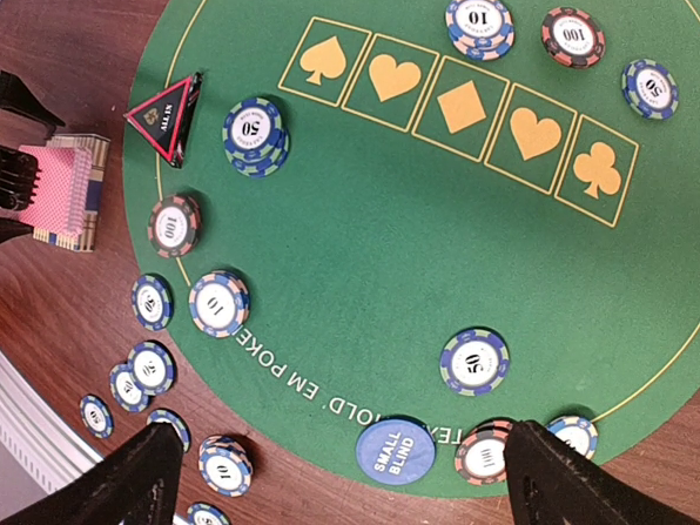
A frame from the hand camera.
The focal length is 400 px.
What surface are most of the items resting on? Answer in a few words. A green mat on a wooden table
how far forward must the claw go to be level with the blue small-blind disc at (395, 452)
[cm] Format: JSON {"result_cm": 8.5}
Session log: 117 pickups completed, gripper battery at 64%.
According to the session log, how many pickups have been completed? The log says 117 pickups have been completed.
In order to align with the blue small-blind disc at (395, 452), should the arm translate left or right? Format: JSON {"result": "right"}
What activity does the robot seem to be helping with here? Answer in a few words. Setting up a poker game
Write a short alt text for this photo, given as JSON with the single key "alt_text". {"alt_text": "Poker chips scattered on and around a green Texas Hold'em mat, with dark gripper parts at the edges"}
